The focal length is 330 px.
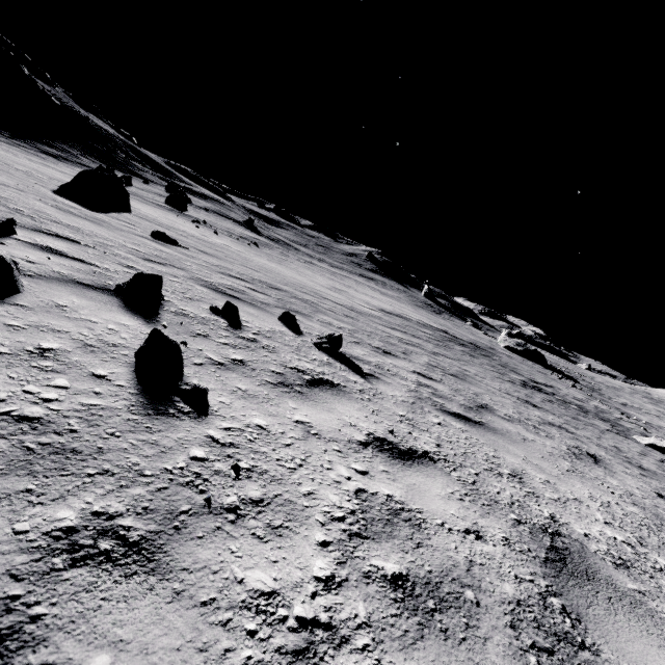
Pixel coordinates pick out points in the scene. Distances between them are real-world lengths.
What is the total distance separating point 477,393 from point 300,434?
6.25 meters

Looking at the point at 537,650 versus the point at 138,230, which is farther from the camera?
the point at 138,230

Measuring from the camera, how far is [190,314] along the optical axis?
3.59 m

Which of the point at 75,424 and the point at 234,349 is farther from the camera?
the point at 234,349

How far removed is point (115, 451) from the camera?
131cm

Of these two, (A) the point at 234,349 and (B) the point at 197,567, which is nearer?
(B) the point at 197,567

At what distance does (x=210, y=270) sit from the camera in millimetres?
7500

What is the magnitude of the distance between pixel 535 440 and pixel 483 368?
32.0 feet

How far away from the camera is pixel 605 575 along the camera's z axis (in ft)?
6.66

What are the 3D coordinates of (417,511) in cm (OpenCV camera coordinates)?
(46, 98, 182)

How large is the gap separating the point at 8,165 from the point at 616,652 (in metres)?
16.6

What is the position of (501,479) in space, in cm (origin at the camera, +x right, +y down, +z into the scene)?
(146, 127, 287)

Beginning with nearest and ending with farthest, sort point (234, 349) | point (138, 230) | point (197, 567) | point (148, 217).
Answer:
point (197, 567)
point (234, 349)
point (138, 230)
point (148, 217)

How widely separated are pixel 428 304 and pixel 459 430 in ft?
214

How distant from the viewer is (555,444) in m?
5.59

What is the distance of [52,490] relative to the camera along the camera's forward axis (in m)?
1.04

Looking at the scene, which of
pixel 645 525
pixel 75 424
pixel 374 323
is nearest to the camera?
pixel 75 424

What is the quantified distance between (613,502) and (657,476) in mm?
5350

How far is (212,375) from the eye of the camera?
2383mm

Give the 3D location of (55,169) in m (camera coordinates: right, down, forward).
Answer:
(-17.35, -10.19, 20.83)

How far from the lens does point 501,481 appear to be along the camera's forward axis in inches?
111

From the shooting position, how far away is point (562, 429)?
768cm

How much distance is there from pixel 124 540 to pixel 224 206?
6201 cm
